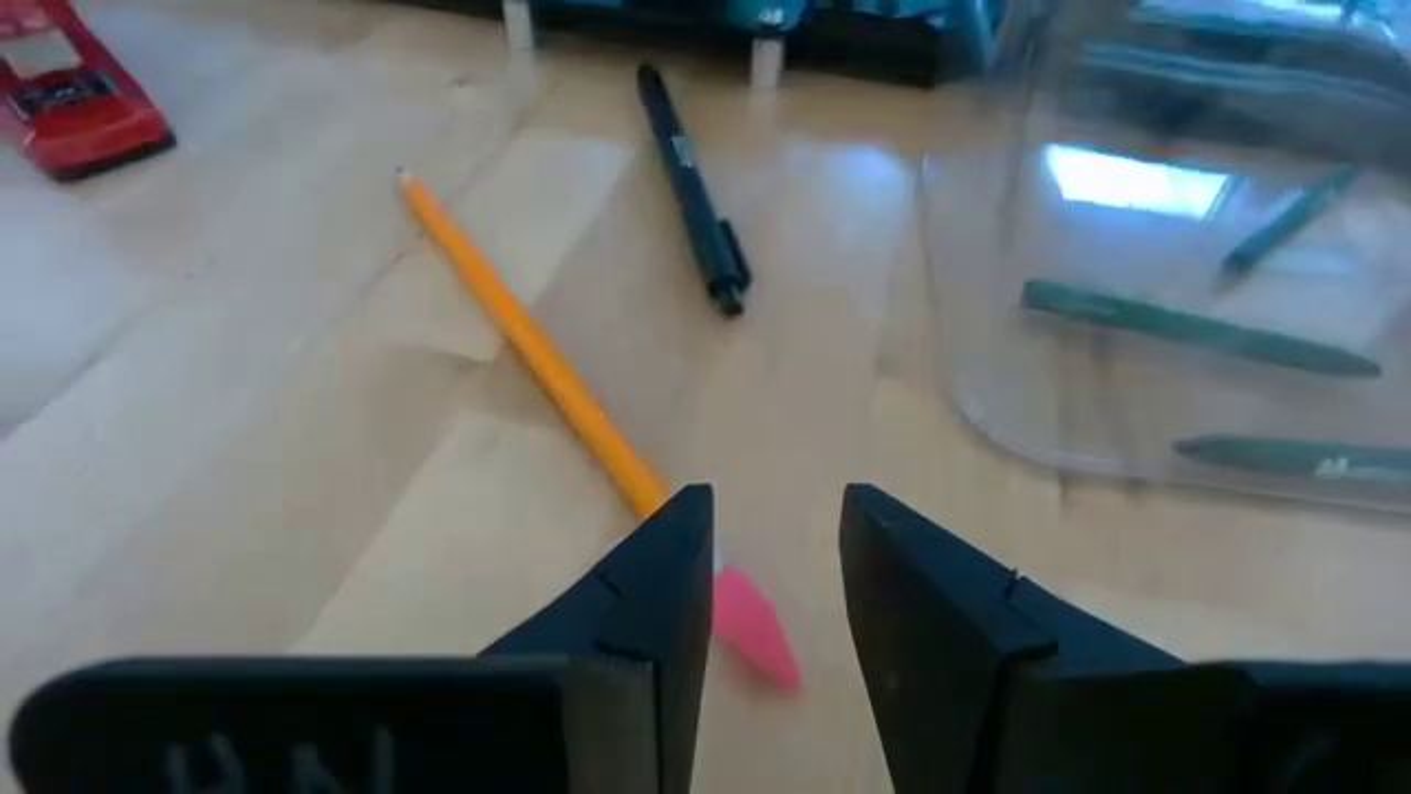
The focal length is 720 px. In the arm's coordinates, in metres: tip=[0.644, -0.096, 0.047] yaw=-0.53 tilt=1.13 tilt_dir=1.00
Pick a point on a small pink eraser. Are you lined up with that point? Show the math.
Small pink eraser: at (755, 627)
Where the gripper would land if lowered straight down: (751, 639)
Offset right in the picture ≈ 0.001 m
Offset up in the picture ≈ 0.002 m
Picture right, in the arm's axes = (cos(yaw), sin(yaw)) = (cos(-0.53), sin(-0.53)) = (0.863, -0.506)
Picture up, in the arm's axes = (-sin(yaw), cos(yaw)) = (0.506, 0.863)
Move = offset right * picture right + offset up * picture up = 0.001 * (0.863, -0.506) + 0.002 * (0.506, 0.863) = (0.002, 0.001) m
New position = tip + move = (0.644, -0.096) + (0.002, 0.001) = (0.646, -0.095) m
Length of the move = sqrt(0.002^2 + 0.001^2) = 0.002 m
Lined up (within 0.02 m)? 0.002 < 0.02, so yes
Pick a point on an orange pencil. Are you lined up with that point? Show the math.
Orange pencil: at (532, 345)
Where the gripper would land if lowered straight down: (751, 639)
Offset right in the picture ≈ -0.053 m
Offset up in the picture ≈ 0.075 m
Picture right, in the arm's axes = (cos(yaw), sin(yaw)) = (cos(-0.53), sin(-0.53)) = (0.863, -0.506)
Picture up, in the arm's axes = (-sin(yaw), cos(yaw)) = (0.506, 0.863)
Move = offset right * picture right + offset up * picture up = -0.053 * (0.863, -0.506) + 0.075 * (0.506, 0.863) = (-0.008, 0.092) m
New position = tip + move = (0.644, -0.096) + (-0.008, 0.092) = (0.636, -0.004) m
Length of the move = sqrt((-0.008)^2 + 0.092^2) = 0.092 m
Lined up (within 0.02 m)? 0.092 >= 0.02, so no
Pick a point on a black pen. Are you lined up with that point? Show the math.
Black pen: at (695, 188)
Where the gripper would land if lowered straight down: (751, 639)
Offset right in the picture ≈ -0.013 m
Offset up in the picture ≈ 0.141 m
Picture right, in the arm's axes = (cos(yaw), sin(yaw)) = (cos(-0.53), sin(-0.53)) = (0.863, -0.506)
Picture up, in the arm's axes = (-sin(yaw), cos(yaw)) = (0.506, 0.863)
Move = offset right * picture right + offset up * picture up = -0.013 * (0.863, -0.506) + 0.141 * (0.506, 0.863) = (0.060, 0.128) m
New position = tip + move = (0.644, -0.096) + (0.060, 0.128) = (0.704, 0.032) m
Length of the move = sqrt(0.060^2 + 0.128^2) = 0.141 m
Lined up (within 0.02 m)? 0.141 >= 0.02, so no
